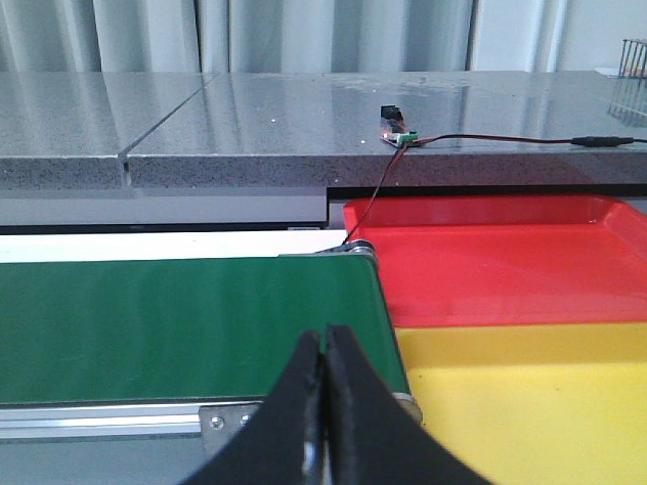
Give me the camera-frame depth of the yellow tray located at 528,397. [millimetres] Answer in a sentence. The yellow tray located at 528,397 is at a depth of 344 millimetres.
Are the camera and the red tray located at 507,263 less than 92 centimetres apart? yes
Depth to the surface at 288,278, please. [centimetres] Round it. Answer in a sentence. Looking through the camera, the surface at 288,278 is about 36 centimetres away.
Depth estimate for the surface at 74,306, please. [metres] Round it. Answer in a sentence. The camera sees the surface at 74,306 at a depth of 0.33 metres.
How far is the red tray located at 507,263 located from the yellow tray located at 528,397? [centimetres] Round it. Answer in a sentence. From the red tray located at 507,263 to the yellow tray located at 528,397 it is 19 centimetres.
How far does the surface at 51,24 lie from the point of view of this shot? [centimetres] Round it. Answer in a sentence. The surface at 51,24 has a depth from the camera of 107 centimetres.
